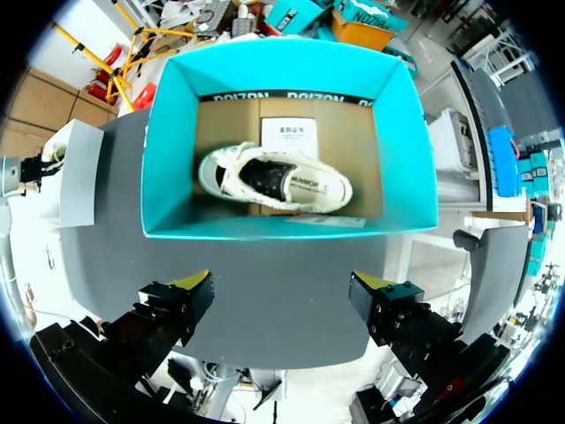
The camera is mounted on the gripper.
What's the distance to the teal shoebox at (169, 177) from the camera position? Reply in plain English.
Estimated at 25.5 cm.
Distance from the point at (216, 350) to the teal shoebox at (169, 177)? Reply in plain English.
41.7 cm or so.
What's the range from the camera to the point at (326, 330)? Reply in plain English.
It's 35.3 cm away.
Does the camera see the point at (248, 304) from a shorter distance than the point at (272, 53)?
nope
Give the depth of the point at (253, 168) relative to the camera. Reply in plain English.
The depth is 28.6 cm.
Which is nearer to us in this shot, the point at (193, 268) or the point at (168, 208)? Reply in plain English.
It's the point at (168, 208).
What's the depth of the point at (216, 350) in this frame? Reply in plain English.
Estimated at 35.2 cm.
